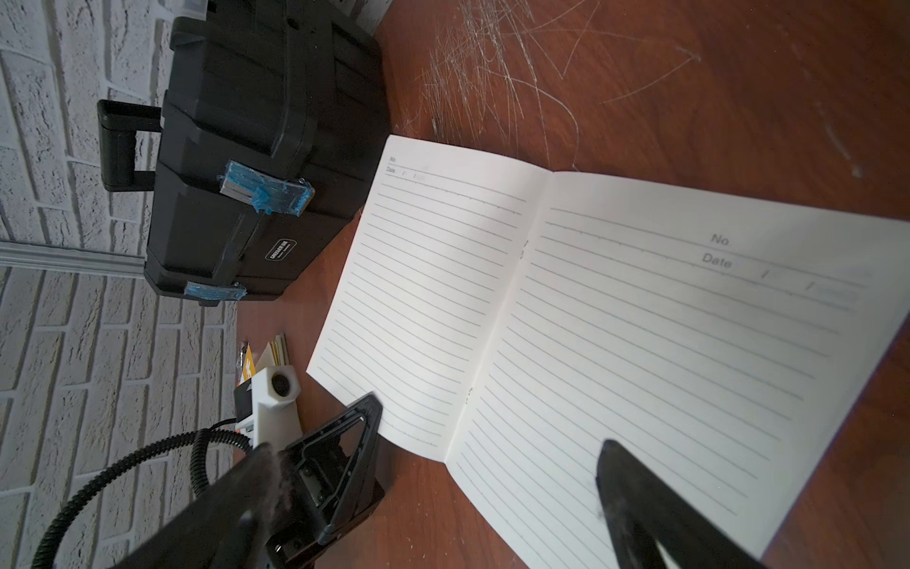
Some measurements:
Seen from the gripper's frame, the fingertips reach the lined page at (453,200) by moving 8 mm to the right, 33 mm up and 164 mm forward.
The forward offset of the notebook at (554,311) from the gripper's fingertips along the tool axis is 94 mm.
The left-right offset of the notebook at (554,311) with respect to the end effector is 64 mm to the right.
